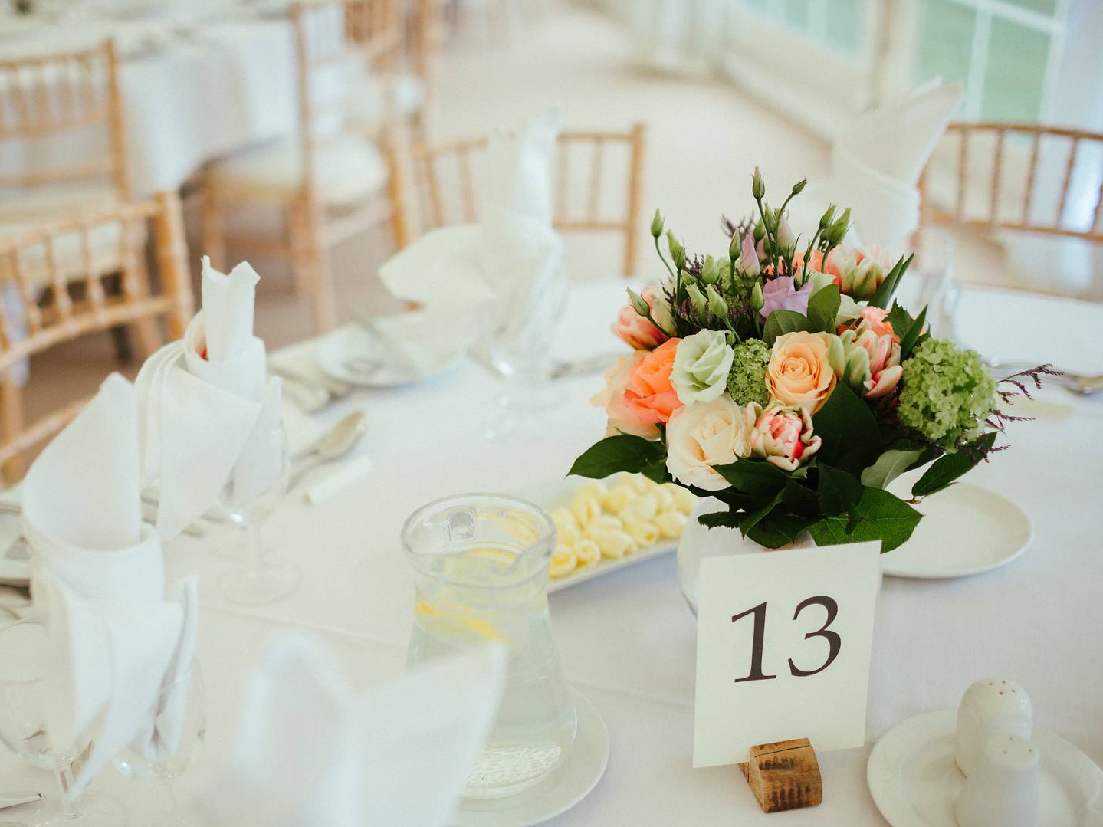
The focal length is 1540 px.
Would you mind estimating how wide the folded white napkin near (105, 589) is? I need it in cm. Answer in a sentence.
To grasp the folded white napkin near (105, 589), the gripper must open about 9.8 centimetres.

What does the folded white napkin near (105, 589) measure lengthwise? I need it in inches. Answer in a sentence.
Taking its longest dimension, the folded white napkin near (105, 589) measures about 9.1 inches.

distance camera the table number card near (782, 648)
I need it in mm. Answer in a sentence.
The depth of the table number card near (782, 648) is 1057 millimetres.

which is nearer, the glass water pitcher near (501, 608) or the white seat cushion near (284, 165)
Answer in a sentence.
In the depth comparison of the glass water pitcher near (501, 608) and the white seat cushion near (284, 165), the closer one is the glass water pitcher.

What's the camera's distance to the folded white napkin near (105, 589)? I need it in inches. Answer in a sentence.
Looking through the camera, the folded white napkin near (105, 589) is about 37.4 inches away.

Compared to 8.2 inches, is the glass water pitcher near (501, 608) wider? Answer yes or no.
no

